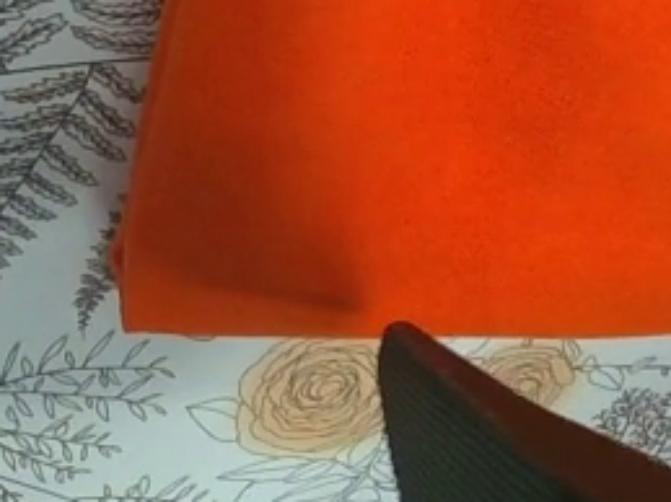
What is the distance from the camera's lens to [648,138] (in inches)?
6.24

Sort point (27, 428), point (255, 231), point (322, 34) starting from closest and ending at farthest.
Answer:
1. point (322, 34)
2. point (255, 231)
3. point (27, 428)

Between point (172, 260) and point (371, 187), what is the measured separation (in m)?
0.032

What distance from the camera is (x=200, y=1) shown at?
126 millimetres

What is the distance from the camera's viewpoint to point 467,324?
177 millimetres

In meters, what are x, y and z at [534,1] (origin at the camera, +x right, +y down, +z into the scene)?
(0.026, -0.033, 0.138)

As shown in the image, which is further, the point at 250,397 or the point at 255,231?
the point at 250,397

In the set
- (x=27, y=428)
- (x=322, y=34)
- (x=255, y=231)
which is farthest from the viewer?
(x=27, y=428)

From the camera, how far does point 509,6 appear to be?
13.8 centimetres

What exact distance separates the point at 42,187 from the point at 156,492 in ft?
0.274

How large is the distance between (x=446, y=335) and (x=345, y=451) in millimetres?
50

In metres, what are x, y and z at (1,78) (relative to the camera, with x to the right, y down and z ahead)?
(-0.045, -0.024, 0.133)

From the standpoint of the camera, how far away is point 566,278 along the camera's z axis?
6.83 inches

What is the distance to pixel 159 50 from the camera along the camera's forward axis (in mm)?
135

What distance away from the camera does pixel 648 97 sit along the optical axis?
154 millimetres

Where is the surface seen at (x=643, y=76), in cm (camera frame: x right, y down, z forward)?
(4.3, -2.5, 15.1)

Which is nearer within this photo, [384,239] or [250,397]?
[384,239]

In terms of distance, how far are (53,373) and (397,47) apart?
84 mm

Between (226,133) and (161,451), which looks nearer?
(226,133)

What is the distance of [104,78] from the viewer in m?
0.139

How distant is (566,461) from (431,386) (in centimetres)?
2.7

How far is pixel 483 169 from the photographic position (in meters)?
0.154

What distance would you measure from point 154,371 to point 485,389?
0.266 ft
